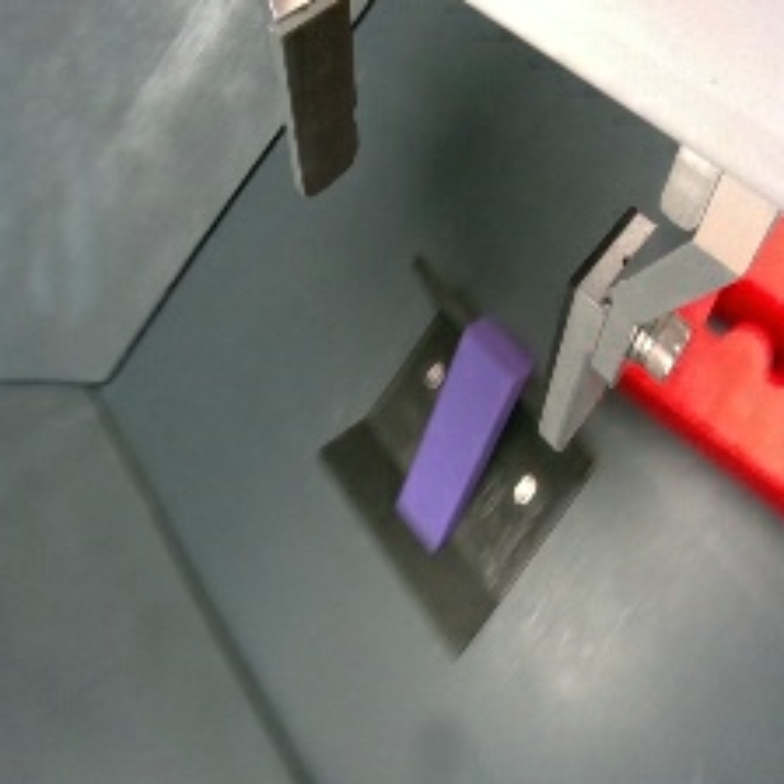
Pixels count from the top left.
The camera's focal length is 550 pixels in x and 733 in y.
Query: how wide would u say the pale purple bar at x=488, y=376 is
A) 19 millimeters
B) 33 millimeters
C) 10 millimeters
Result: B
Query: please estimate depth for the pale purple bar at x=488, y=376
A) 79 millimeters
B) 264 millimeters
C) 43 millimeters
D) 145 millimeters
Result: B
